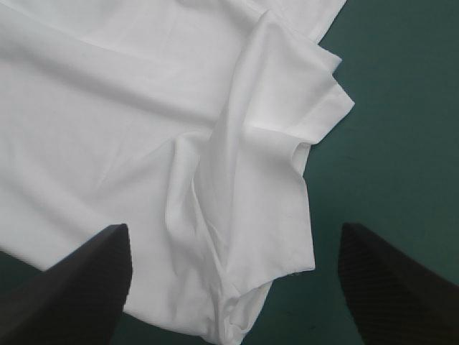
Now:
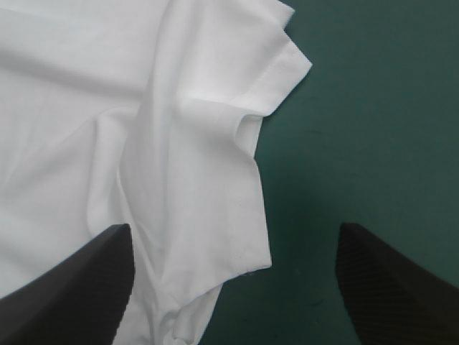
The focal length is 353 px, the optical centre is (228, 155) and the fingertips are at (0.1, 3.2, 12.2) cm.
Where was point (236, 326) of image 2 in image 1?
[282, 318]
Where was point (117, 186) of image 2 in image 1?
[191, 193]
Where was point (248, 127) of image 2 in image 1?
[299, 153]
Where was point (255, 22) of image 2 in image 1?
[309, 68]
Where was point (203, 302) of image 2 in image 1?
[255, 295]
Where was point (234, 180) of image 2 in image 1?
[286, 195]
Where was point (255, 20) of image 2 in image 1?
[309, 66]
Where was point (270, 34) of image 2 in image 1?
[321, 78]
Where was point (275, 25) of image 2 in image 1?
[325, 71]
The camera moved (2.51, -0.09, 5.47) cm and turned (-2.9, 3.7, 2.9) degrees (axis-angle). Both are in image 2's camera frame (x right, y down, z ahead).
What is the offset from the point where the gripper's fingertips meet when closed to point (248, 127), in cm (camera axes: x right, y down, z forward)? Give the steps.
Same point in image 1: (299, 153)
Lens distortion: small
Corrected for the turn = (299, 153) rotated by (2.9, -3.7, -2.9) degrees = (275, 132)
Disparity in x = 275 - 248 = 27 px
Pixels from centre = 275 - 228 = 47 px
Depth = (focal length · move right - pixels from centre · move ahead) / disparity = (353 · 2.51 - 47 · 5.47) / 27 = (886.03 - 257.09) / 27 = 628.94 / 27 = 23.3 cm
Right of the camera = (x - centre x) · depth / focal length = (248 - 228) · 23.3 / 353 = 1.3 cm
Down from the camera = (y - centre y) · depth / focal length = (127 - 155) · 23.3 / 353 = -1.8 cm
From the fingertips = (right, down, depth) - fingertips = (1.3, -1.8, 23.3) - (0.1, 3.2, 12.2) = (1.2, -5.0, 11.1) cm
Between the fingers? no
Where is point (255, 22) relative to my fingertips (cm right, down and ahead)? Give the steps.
Same point in image 1: (309, 68)
Lens distortion: small
Corrected for the turn = (309, 68) rotated by (2.9, -3.7, -2.9) degrees = (281, 47)
Disparity in x = 281 - 255 = 26 px
Pixels from centre = 281 - 228 = 53 px
Depth = (focal length · move right - pixels from centre · move ahead) / disparity = (353 · 2.51 - 53 · 5.47) / 26 = (886.03 - 289.91) / 26 = 596.12 / 26 = 22.9 cm
Right of the camera = (x - centre x) · depth / focal length = (255 - 228) · 22.9 / 353 = 1.8 cm
Down from the camera = (y - centre y) · depth / focal length = (22 - 155) · 22.9 / 353 = -8.6 cm
From the fingertips = (right, down, depth) - fingertips = (1.8, -8.6, 22.9) - (0.1, 3.2, 12.2) = (1.7, -11.8, 10.7) cm
Between the fingers? no
